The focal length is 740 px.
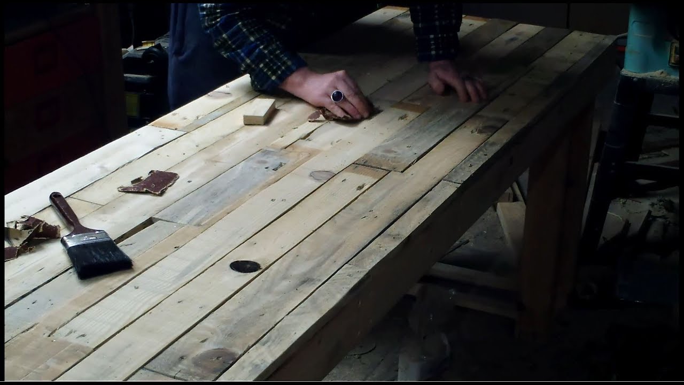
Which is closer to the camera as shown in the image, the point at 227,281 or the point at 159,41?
the point at 227,281

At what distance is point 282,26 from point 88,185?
2.37 ft

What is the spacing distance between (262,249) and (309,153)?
38cm

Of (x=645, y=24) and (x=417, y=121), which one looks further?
(x=645, y=24)

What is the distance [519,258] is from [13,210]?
163 cm

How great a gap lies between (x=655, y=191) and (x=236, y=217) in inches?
100

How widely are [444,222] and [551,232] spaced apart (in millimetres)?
1154

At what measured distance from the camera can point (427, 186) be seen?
128 cm

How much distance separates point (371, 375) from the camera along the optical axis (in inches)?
88.2

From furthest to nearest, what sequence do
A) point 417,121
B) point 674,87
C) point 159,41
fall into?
point 159,41, point 674,87, point 417,121

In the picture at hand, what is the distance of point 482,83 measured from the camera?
171 centimetres

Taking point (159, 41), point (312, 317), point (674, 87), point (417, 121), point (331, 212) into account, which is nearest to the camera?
point (312, 317)

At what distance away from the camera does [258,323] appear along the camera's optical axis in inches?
36.1

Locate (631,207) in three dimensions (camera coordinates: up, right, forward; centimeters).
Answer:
(-6, 121, 309)

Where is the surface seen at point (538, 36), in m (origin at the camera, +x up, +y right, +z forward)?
(0.45, 0.57, 2.14)

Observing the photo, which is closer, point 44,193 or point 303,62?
point 44,193

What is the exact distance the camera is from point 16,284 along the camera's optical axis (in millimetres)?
1004

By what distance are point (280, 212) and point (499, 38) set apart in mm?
1177

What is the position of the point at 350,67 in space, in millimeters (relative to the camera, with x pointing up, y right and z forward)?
(319, 21, 1896)

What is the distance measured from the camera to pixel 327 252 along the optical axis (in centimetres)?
108

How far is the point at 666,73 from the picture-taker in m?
2.20

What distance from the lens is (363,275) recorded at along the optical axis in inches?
40.2

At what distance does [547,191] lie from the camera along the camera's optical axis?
2.24m
